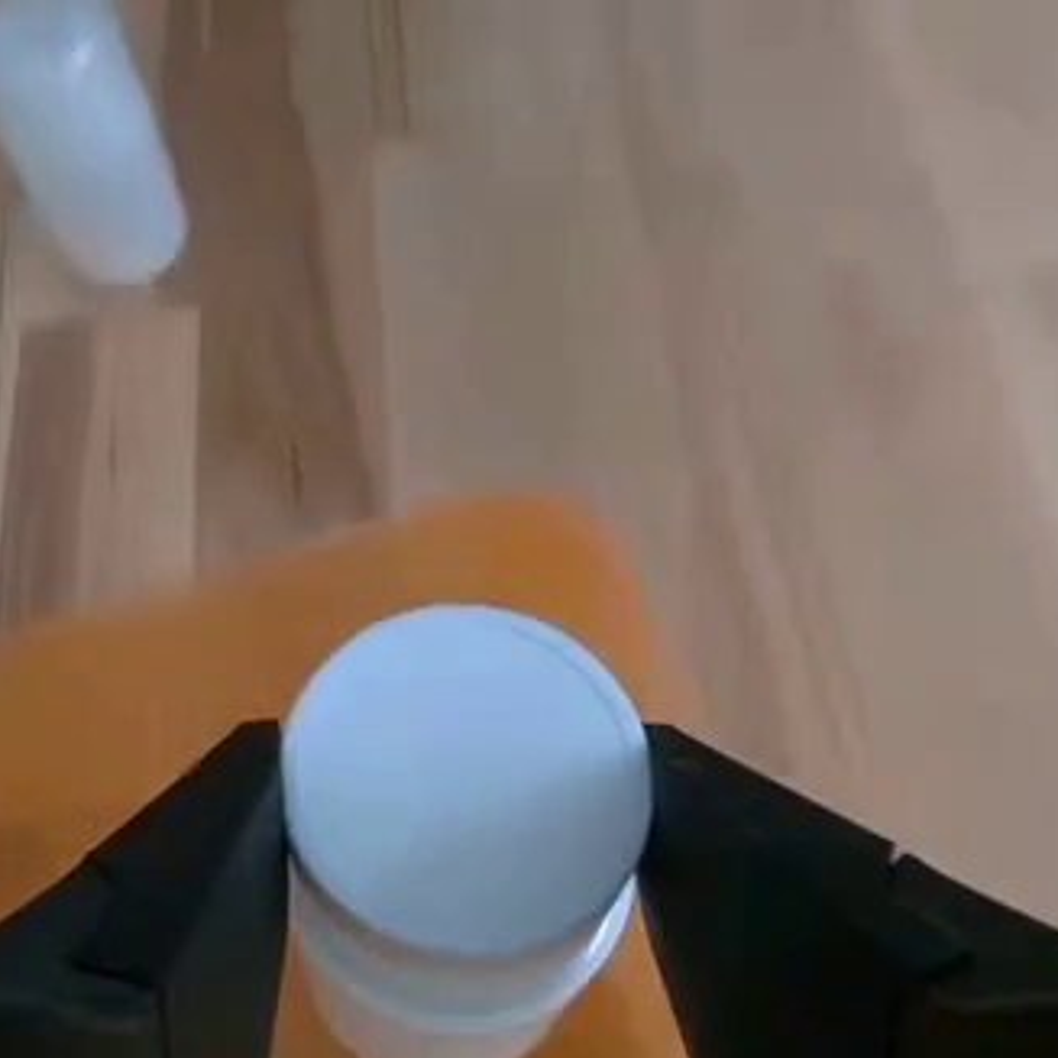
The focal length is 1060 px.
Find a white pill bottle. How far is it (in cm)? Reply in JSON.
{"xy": [470, 813], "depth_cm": 9.4}
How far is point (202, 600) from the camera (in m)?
0.15
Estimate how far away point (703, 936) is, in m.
0.09
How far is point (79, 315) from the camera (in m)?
0.26
